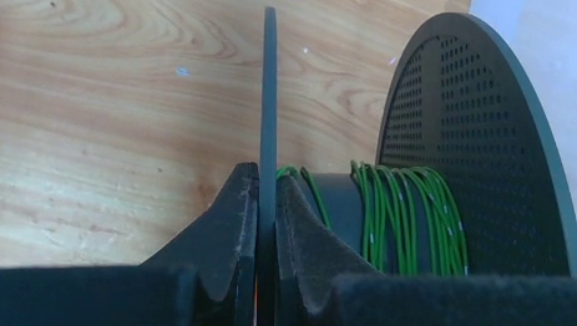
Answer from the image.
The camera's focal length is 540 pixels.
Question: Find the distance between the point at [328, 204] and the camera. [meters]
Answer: Approximately 0.174m

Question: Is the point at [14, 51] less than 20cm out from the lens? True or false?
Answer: False

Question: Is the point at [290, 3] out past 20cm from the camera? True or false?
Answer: True

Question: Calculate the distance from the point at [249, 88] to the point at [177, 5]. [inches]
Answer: Approximately 2.8in

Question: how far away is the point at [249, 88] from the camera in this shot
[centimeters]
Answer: Approximately 34.6cm

